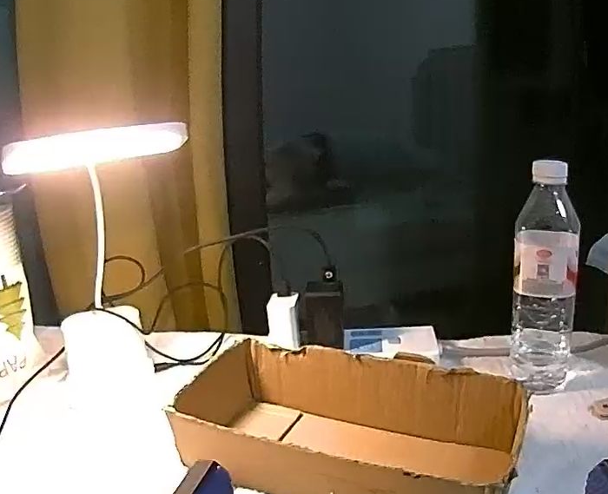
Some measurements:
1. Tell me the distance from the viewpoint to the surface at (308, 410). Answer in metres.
0.475 m or so.
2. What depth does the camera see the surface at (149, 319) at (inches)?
29.6 in.
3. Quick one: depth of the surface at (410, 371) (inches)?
Approximately 16.5 in.
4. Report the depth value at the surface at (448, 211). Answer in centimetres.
Close to 103.9 cm.
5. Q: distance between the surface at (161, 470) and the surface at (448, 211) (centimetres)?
79.0 cm
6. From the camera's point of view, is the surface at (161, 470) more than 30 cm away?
Yes
